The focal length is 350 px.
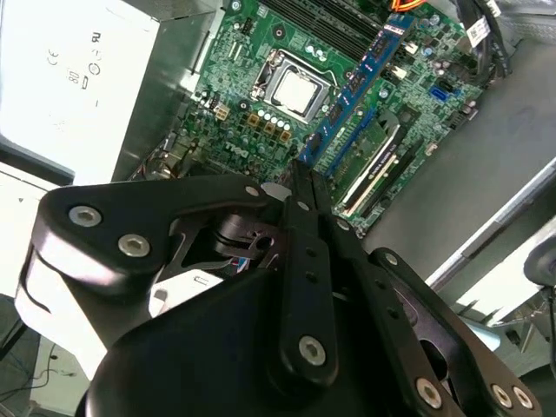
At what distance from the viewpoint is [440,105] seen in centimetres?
33.0

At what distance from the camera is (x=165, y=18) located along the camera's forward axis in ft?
0.62

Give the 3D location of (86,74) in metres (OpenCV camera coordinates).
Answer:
(-0.109, -0.075, 0.195)

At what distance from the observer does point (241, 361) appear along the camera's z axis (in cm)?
6.4

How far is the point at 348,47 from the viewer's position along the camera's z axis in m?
0.31

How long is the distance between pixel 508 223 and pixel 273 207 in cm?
17.4

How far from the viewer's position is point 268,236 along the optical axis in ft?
0.39

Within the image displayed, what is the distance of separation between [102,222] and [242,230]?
5.0 cm

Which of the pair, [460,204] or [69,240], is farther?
[460,204]

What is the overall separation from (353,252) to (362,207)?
286mm

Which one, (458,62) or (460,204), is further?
(458,62)

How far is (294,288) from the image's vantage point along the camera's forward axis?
0.258 feet

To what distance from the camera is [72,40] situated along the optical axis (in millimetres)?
186

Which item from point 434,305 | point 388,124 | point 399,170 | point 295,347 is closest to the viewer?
point 295,347

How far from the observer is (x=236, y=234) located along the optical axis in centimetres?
11.5

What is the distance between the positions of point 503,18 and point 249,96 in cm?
22.7

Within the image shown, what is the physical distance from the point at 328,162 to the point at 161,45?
0.21 metres

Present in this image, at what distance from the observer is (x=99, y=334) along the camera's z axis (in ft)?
0.22

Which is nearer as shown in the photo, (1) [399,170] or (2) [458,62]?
(2) [458,62]

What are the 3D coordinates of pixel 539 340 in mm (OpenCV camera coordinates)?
(1202, 619, 1556)

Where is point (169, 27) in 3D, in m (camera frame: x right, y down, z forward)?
(-0.062, -0.104, 0.199)

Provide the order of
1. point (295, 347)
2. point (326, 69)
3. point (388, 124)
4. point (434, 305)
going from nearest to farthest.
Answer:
1. point (295, 347)
2. point (434, 305)
3. point (388, 124)
4. point (326, 69)

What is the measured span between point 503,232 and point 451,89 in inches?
6.21
